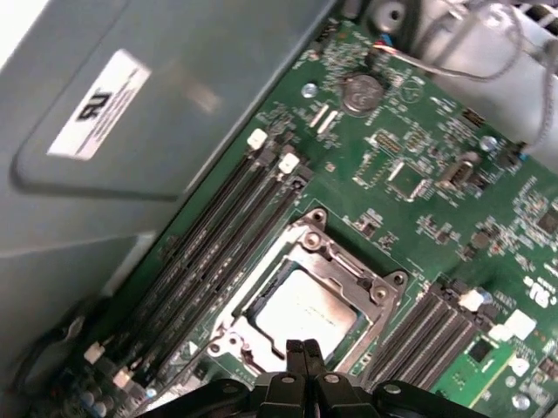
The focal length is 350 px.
the shiny cpu cover at [342, 261] camera distance	0.184m.
distance from camera to pixel [58, 234]	0.109m.
distance from camera to pixel [24, 84]	0.064m.
nearer the camera, pixel [36, 161] or pixel [124, 353]	Pixel [36, 161].
pixel [438, 111] camera distance	0.187m.
pixel [392, 294] range from camera	0.183m.
sensor-to-pixel [288, 138] distance	0.192m.
spatial distance the shiny cpu cover at [342, 261] to pixel [124, 353]	0.133m.
